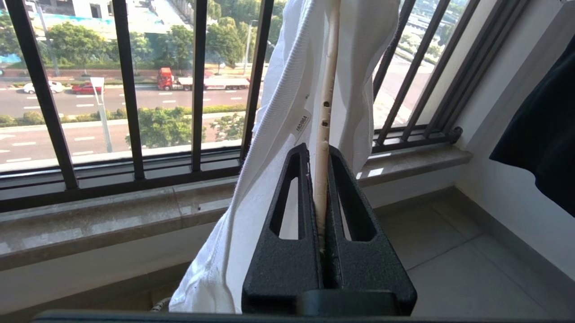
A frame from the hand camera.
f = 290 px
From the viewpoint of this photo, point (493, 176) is 1171 mm away.
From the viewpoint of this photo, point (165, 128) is 688 mm away.
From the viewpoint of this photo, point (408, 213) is 1272 mm away.
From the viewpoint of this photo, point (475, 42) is 984 mm away.
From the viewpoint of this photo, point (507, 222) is 1169 mm away.
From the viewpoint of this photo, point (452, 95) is 1115 mm away.
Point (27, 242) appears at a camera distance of 560 mm.
